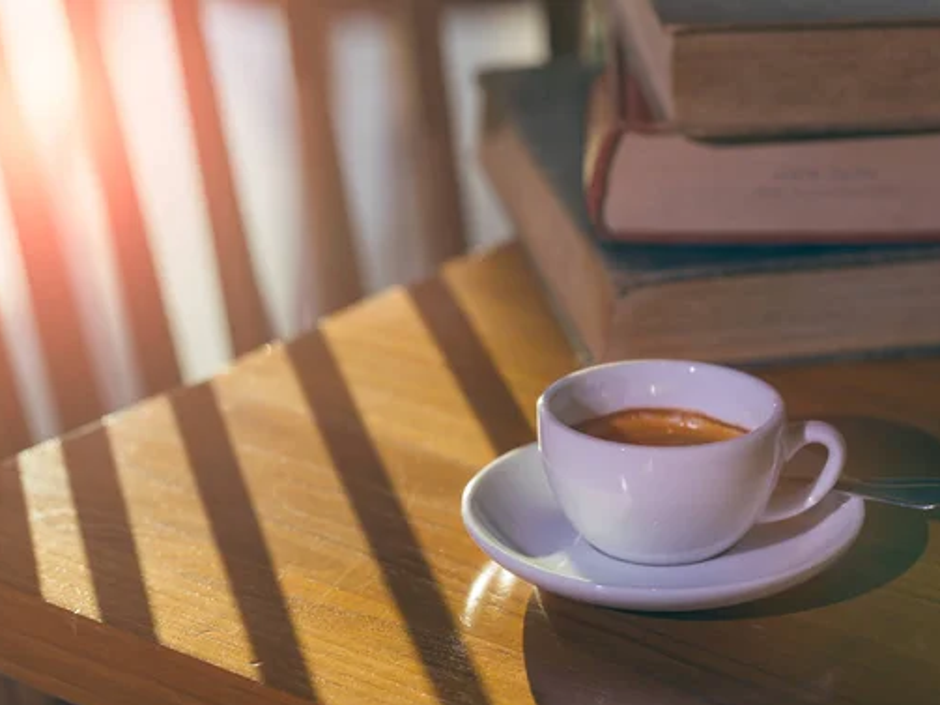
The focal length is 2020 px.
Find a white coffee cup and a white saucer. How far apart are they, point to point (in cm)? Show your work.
White coffee cup: pixel (673, 477), depth ≈ 59.5 cm
White saucer: pixel (630, 586), depth ≈ 59.7 cm
Difference across the image ≈ 3.4 cm
Depth difference = 59.7 - 59.5 = 0.2 cm
Total distance = √(difference across the image² + depth difference²) = √(3.4² + 0.2²) = 3.4 cm
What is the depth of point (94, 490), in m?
0.715
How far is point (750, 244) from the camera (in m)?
0.780
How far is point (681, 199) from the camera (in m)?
0.768
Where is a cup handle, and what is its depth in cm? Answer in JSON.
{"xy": [823, 479], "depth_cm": 62.5}
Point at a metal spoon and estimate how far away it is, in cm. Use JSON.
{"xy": [903, 490], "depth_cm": 65.8}
